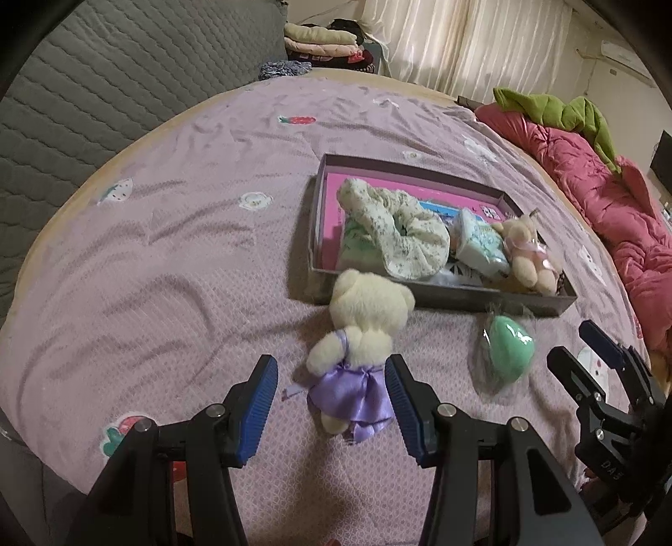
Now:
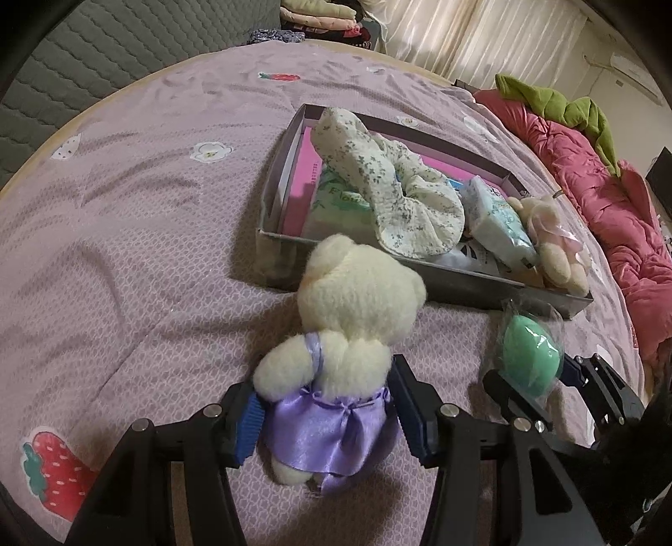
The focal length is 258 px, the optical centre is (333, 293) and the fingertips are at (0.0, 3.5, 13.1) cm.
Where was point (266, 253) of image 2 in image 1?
[314, 282]
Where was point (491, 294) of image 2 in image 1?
[475, 300]
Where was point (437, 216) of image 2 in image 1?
[428, 248]
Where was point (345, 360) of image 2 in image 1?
[361, 343]
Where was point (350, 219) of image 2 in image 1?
[368, 256]
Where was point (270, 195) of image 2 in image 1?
[312, 242]
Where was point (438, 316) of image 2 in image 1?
[434, 317]
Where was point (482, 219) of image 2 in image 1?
[463, 245]
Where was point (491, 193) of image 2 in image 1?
[477, 220]
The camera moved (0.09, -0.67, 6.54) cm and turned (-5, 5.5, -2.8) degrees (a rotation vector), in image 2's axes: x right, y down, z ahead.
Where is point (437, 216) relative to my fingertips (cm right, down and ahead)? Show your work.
Match in image 1: (428, 248)
Lens distortion: small
Without the rotation = (428, 248) rotated by (5, -5.5, 2.8) degrees = (405, 230)
Parallax in x = 405 − 437 = -32 px
Pixels from centre = 405 − 333 = 72 px
Depth = (focal length × move right − pixels from centre × move ahead) ÷ parallax = (258 × 0.09 − 72 × 6.54) ÷ (-32) = (23.22 − 470.88) ÷ (-32) = -447.66 ÷ (-32) = 14.0 cm
Right of the camera ≈ 6.2 cm
Down from the camera ≈ -4.6 cm
From the fingertips = (right, down, depth) − fingertips = (6.2, -4.6, 14.0) − (0.0, 3.5, 13.1) = (6.2, -8.1, 0.9) cm
Would the fingertips close on that exact spot? no
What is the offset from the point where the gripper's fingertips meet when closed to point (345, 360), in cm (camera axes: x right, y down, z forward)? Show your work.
Match in image 1: (361, 343)
Lens distortion: small
Without the rotation = (361, 343) rotated by (5, -5.5, 2.8) degrees = (334, 320)
Parallax in y = 320 − 360 = -40 px
Pixels from centre = 320 − 293 = 27 px
Depth = (focal length × move down − pixels from centre × move ahead) ÷ parallax = (258 × (-0.67) − 27 × 6.54) ÷ (-40) = (-172.86 − 176.58) ÷ (-40) = -349.44 ÷ (-40) = 8.7 cm
Right of the camera = (x − centre x) × depth ÷ focal length = (345 − 333) × 8.7 ÷ 258 = 0.4 cm
Down from the camera = (y − centre y) × depth ÷ focal length = (360 − 293) × 8.7 ÷ 258 = 2.3 cm
From the fingertips = (right, down, depth) − fingertips = (0.4, 2.3, 8.7) − (0.0, 3.5, 13.1) = (0.4, -1.2, -4.4) cm
Would the fingertips close on that exact spot? no
